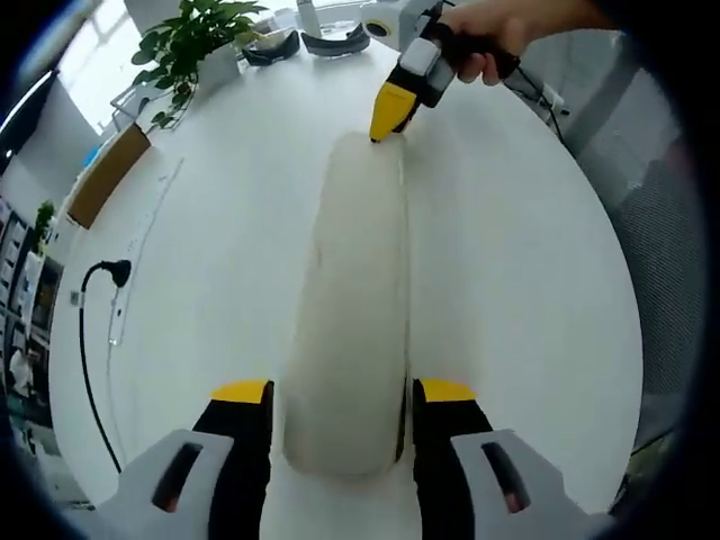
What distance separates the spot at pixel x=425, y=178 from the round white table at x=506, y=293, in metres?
approx. 0.114m

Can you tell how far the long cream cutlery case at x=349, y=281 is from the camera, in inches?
approx. 4.7in

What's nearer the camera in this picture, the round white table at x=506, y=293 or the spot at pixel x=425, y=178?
the round white table at x=506, y=293

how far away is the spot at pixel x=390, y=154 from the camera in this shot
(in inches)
approx. 6.3in

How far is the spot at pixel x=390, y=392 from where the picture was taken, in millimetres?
approx. 97mm

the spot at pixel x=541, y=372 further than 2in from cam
yes

